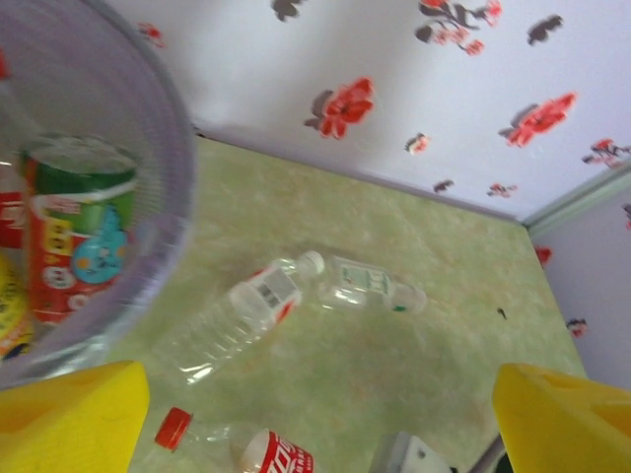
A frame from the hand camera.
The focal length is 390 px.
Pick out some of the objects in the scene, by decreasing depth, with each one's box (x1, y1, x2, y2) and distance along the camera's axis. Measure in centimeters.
- clear plastic bottle: [317, 256, 427, 313]; 48.5 cm
- clear plastic bottle: [152, 251, 324, 385]; 38.3 cm
- yellow container: [0, 252, 34, 360]; 26.3 cm
- clear plastic bottle: [0, 158, 25, 267]; 25.7 cm
- mesh basket: [0, 0, 194, 388]; 23.1 cm
- green and red can: [20, 133, 137, 323]; 21.8 cm
- yellow container: [0, 362, 149, 473]; 7.4 cm
- yellow container: [493, 364, 631, 473]; 7.4 cm

